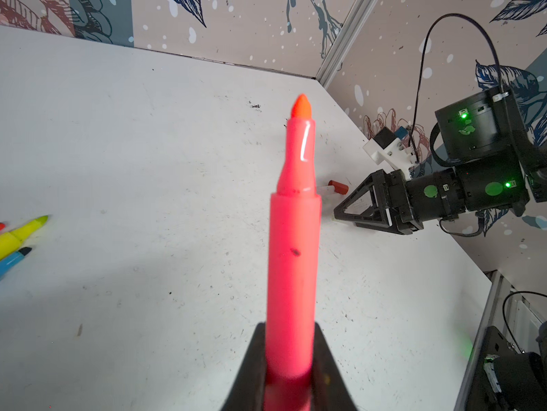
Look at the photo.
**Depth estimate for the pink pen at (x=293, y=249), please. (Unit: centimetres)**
6 cm

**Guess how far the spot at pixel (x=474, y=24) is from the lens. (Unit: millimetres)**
464 mm

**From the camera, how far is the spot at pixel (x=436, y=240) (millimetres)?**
504 mm

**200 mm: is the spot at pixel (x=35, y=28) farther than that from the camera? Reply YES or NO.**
YES

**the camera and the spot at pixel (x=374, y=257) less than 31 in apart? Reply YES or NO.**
YES

